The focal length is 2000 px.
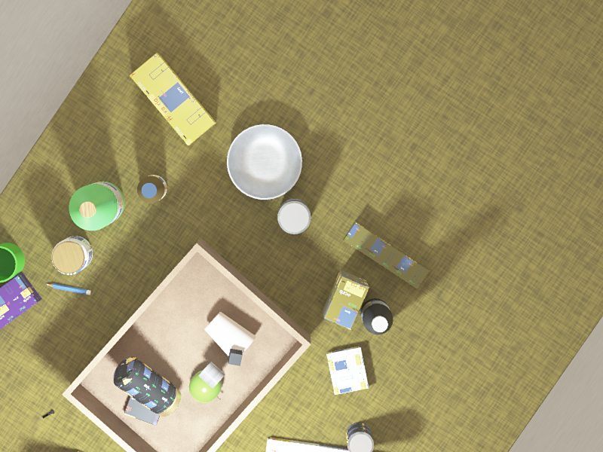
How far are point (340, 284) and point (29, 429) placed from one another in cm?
72.7

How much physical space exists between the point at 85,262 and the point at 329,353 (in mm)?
532

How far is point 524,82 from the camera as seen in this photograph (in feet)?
13.40

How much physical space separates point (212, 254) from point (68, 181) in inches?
13.66

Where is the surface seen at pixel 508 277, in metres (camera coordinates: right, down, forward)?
(0.424, 0.106, 4.105)

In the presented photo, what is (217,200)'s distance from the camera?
13.433 ft

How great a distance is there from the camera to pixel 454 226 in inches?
161.39

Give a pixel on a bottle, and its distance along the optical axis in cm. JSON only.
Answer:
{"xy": [151, 188], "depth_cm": 394.8}

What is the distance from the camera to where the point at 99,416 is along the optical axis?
3.97m

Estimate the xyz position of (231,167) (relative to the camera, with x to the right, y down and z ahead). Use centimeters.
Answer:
(-14.3, -11.8, 406.0)

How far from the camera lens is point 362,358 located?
13.407 ft

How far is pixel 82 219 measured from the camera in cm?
382.8

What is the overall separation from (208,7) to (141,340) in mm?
694

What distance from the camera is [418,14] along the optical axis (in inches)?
160.47

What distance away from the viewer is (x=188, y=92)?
13.168 feet
